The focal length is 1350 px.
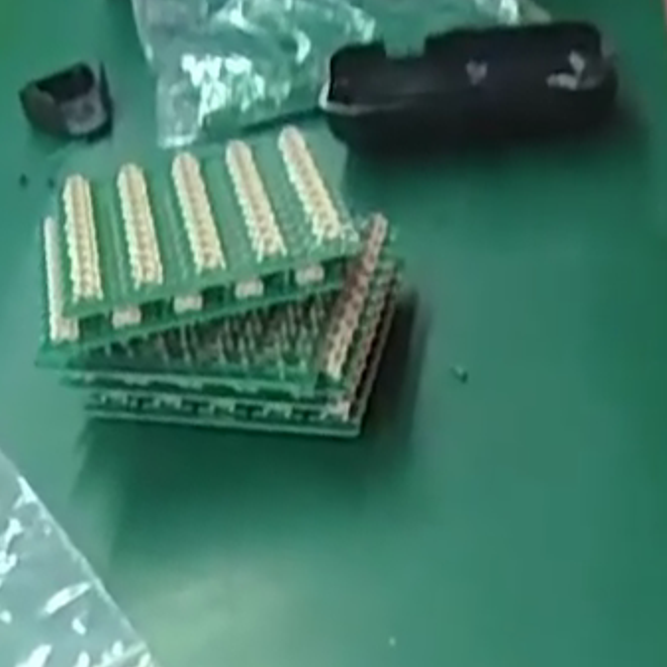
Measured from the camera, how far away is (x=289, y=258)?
39.6 cm

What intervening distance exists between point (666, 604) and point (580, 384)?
0.295 ft

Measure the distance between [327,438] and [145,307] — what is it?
0.224 ft

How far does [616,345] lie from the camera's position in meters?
0.45

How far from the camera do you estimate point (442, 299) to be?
1.527 ft

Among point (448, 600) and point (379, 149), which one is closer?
point (448, 600)

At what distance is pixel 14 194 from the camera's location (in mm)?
551

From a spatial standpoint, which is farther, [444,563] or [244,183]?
[244,183]

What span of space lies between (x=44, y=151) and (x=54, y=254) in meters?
0.16

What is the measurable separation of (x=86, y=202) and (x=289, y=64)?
0.535 ft

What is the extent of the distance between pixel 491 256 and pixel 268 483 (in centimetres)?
13.1

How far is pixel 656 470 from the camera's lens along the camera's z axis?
0.40m

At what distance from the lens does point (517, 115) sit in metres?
0.54

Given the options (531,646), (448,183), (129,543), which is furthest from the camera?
(448,183)

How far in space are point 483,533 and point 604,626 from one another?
0.145 feet

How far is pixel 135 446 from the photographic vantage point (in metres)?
0.43

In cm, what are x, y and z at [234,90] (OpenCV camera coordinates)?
(-4.1, -10.1, 56.2)

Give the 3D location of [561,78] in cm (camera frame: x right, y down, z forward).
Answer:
(8.9, -10.0, 52.9)

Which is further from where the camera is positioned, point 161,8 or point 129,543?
point 161,8

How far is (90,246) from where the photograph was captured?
412mm

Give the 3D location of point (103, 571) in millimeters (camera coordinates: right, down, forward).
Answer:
(-66, 68, 388)

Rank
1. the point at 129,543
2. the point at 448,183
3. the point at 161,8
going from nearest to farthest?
1. the point at 129,543
2. the point at 448,183
3. the point at 161,8

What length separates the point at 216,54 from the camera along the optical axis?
0.59 meters
